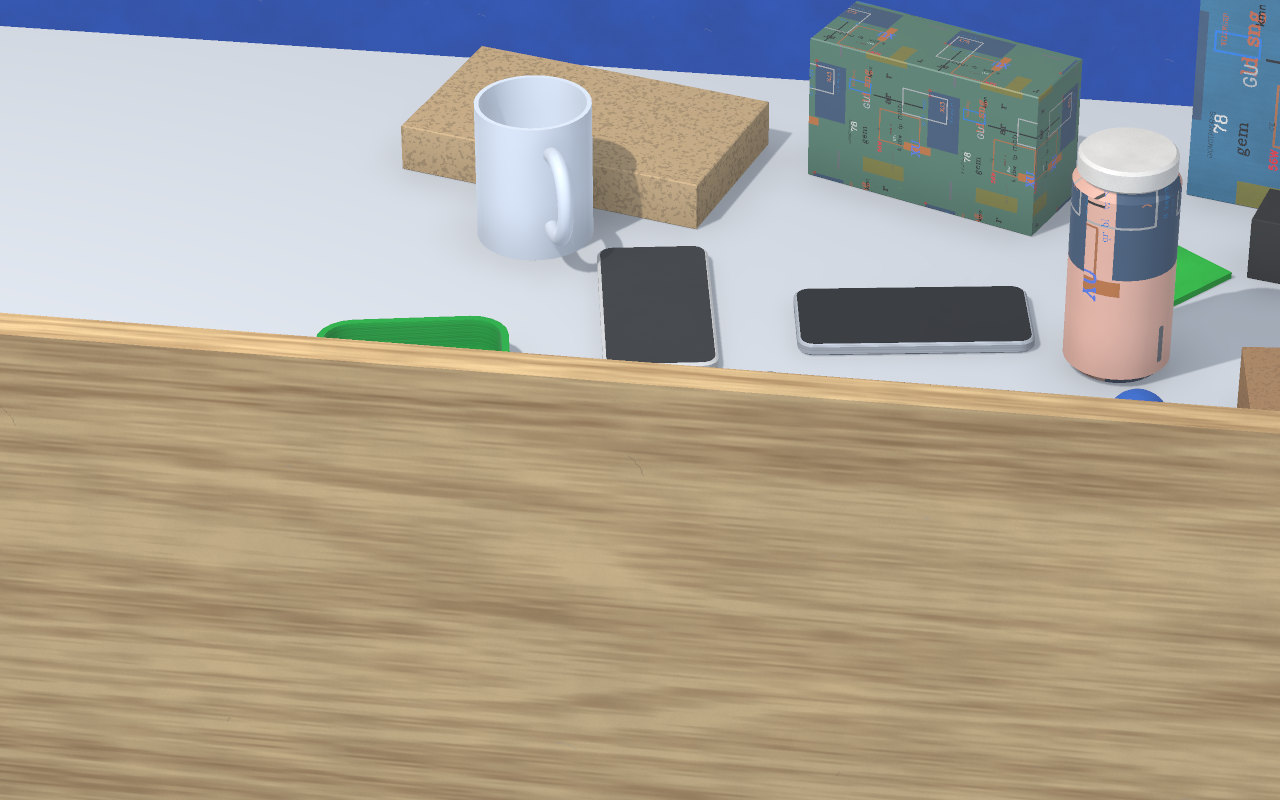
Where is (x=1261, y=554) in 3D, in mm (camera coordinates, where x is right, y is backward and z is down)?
(295, -1983, 73)

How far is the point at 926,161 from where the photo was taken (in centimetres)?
274.9

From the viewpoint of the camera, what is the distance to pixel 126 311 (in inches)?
104.63

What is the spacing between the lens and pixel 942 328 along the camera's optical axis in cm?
261.9

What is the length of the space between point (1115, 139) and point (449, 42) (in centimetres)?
74.0

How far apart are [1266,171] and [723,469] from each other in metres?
0.849

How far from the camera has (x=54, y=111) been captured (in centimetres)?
288.8

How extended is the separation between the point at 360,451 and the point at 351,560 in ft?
0.213

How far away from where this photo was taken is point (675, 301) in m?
2.649

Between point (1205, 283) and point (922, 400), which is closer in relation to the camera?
point (922, 400)

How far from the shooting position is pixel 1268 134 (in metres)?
2.732

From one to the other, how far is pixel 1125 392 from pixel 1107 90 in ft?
1.988

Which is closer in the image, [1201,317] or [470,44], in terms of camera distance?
[1201,317]

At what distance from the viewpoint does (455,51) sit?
312.8cm

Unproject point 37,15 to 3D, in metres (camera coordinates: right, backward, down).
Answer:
(-0.456, -3.168, -0.291)

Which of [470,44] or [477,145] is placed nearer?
[477,145]

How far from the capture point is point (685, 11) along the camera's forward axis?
121.30 inches
